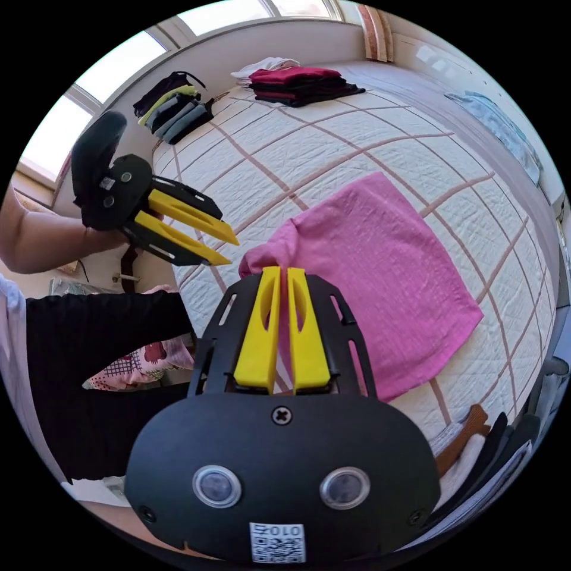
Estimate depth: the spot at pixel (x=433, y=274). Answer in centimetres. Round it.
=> About 17 cm.
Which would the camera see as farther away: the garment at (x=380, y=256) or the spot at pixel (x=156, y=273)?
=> The spot at pixel (x=156, y=273).
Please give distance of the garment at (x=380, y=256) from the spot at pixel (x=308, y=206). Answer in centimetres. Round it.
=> About 14 cm.
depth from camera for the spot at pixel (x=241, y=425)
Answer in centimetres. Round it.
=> About 4 cm.
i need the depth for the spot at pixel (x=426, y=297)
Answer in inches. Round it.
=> About 7 in.
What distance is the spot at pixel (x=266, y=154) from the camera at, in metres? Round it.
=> About 0.30 m.
